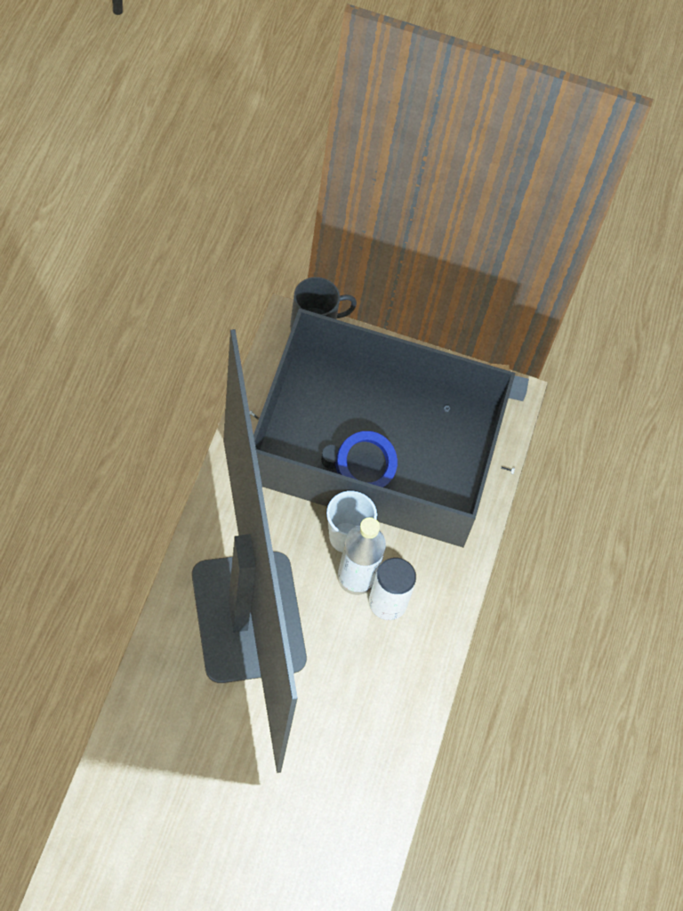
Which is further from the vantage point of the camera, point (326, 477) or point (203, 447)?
point (203, 447)

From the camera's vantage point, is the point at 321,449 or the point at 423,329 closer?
the point at 321,449

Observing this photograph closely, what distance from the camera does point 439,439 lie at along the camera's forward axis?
2808 mm

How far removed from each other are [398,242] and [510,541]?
76.6cm

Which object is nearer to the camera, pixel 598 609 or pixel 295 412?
pixel 295 412

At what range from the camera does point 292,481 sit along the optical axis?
2683 millimetres

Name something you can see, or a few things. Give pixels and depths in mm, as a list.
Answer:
- bottle (361, 557): 2524 mm
- monitor (252, 592): 2448 mm

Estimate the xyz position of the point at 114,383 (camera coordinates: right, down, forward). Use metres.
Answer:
(-0.535, -0.169, 3.674)

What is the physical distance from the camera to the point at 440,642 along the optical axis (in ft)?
8.635

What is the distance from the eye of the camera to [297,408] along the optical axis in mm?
2809

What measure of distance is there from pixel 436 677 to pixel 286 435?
51.2cm

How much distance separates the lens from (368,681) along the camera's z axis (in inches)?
101.92

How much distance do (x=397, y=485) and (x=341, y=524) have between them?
12.7cm

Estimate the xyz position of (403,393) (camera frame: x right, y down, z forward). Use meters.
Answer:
(0.113, -0.113, 2.844)

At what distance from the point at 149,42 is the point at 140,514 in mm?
1389

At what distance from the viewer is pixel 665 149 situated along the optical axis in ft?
13.651

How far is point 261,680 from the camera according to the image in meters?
2.477

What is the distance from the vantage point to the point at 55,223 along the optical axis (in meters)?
3.864
